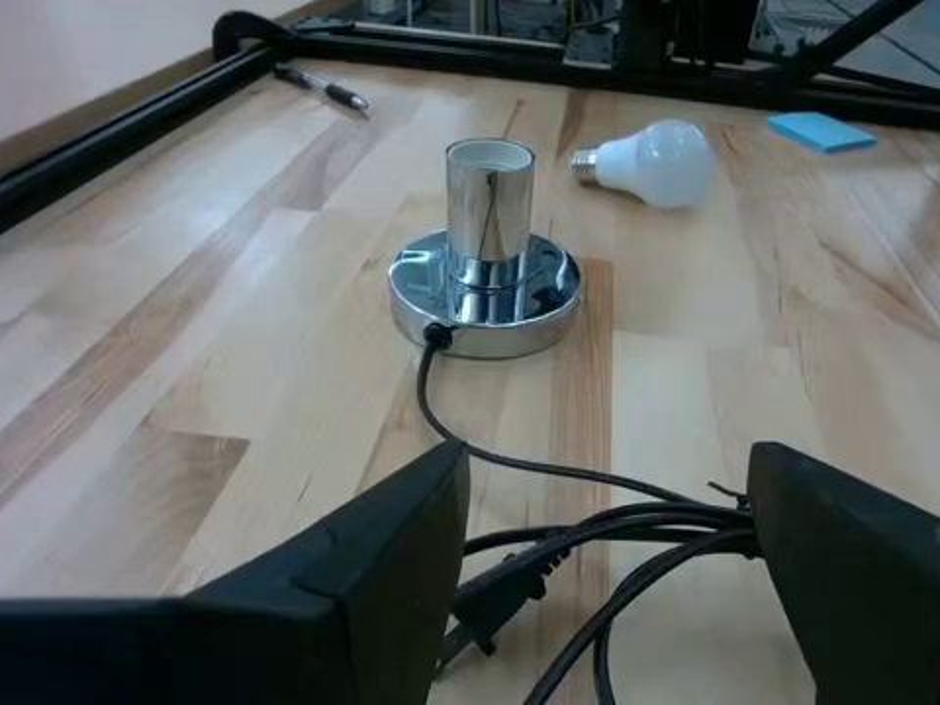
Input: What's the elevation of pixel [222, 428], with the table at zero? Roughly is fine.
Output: It's 0 mm up.
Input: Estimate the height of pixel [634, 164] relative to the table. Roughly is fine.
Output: Its height is 29 mm.
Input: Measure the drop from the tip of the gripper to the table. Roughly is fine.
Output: The drop is 105 mm.
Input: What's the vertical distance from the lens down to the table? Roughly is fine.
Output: It's 188 mm up.
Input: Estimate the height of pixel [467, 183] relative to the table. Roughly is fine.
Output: It's 71 mm up.
